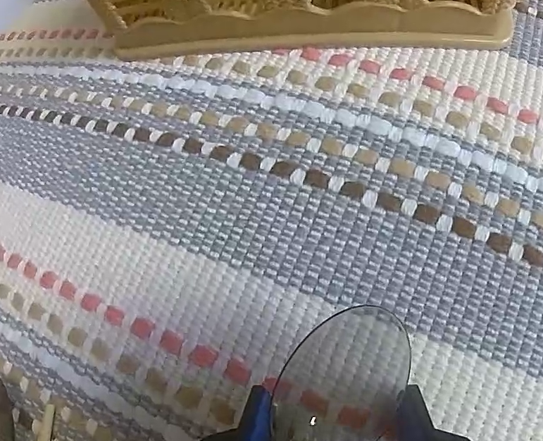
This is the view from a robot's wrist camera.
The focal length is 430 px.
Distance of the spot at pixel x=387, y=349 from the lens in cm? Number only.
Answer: 12.5
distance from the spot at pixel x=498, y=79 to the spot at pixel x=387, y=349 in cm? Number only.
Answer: 11.7
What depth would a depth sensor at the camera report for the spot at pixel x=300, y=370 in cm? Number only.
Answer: 12.8
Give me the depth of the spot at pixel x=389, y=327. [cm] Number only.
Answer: 12.7
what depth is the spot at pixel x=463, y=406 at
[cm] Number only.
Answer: 11.3
